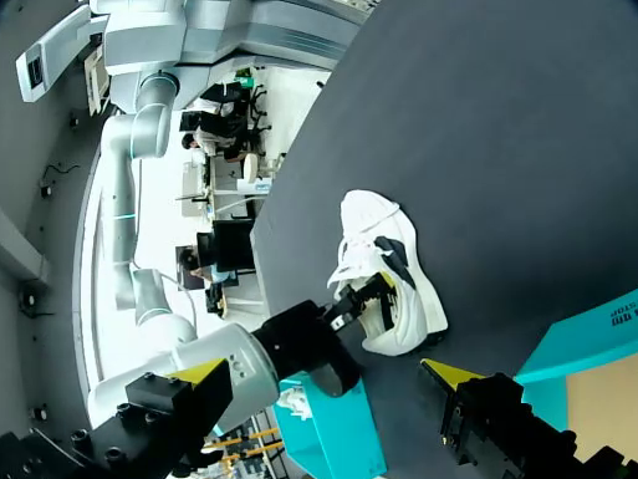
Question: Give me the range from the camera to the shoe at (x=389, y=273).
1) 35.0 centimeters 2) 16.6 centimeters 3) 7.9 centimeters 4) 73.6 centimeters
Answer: 1

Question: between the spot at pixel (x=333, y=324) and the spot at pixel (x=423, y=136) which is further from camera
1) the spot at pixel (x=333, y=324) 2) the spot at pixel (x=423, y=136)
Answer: 2

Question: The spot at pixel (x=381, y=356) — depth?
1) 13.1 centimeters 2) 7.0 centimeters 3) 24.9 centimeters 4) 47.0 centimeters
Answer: 4

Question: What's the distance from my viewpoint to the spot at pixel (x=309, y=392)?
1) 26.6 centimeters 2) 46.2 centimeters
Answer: 2

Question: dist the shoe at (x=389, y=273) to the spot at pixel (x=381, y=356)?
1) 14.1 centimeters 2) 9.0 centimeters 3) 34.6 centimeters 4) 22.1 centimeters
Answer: 4

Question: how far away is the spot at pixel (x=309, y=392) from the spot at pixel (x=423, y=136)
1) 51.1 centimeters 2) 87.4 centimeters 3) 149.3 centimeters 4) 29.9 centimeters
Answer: 1

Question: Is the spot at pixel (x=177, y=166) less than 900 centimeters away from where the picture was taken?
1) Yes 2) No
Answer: 1

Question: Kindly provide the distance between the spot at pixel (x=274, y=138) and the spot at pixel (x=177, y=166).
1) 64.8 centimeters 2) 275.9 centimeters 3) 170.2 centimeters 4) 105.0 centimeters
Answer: 3

